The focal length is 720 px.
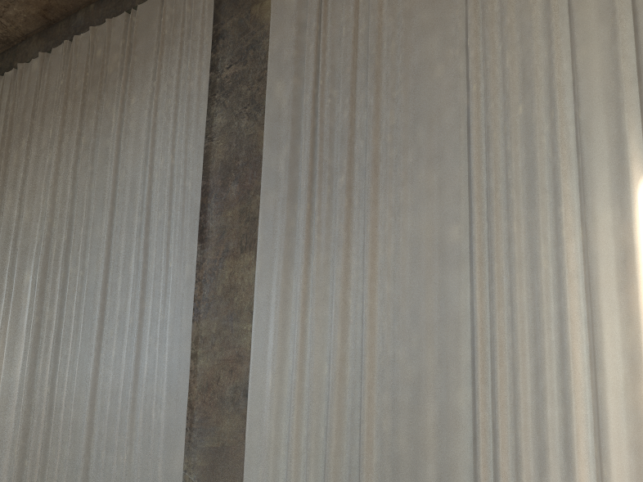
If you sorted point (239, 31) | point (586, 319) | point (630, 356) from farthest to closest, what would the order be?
1. point (239, 31)
2. point (586, 319)
3. point (630, 356)

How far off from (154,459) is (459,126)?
4932 millimetres

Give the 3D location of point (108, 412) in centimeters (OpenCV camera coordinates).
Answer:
(-263, 209, 866)

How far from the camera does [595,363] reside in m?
5.71

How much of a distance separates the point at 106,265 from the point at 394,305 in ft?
14.5

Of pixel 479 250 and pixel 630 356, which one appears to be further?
pixel 479 250

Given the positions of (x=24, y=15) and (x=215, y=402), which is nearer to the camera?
(x=215, y=402)

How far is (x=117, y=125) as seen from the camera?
10335 millimetres

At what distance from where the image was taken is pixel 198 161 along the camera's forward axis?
928cm

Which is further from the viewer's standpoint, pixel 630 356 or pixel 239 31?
pixel 239 31

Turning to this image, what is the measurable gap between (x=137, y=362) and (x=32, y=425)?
6.98 ft

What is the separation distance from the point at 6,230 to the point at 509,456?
28.1ft

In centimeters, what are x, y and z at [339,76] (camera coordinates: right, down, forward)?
(21, -181, 841)

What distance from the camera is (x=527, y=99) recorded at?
273 inches

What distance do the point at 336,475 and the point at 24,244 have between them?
6531 mm

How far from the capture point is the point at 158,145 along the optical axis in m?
9.81

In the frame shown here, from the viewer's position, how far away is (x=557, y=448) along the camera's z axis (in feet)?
18.6

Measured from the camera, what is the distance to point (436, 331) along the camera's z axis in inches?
261

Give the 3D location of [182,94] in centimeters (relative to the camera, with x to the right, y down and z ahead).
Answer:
(-181, -189, 983)

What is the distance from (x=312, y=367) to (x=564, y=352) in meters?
2.52

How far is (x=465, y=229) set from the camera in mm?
6851

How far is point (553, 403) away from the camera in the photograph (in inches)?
228

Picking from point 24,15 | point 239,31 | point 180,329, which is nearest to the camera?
point 180,329
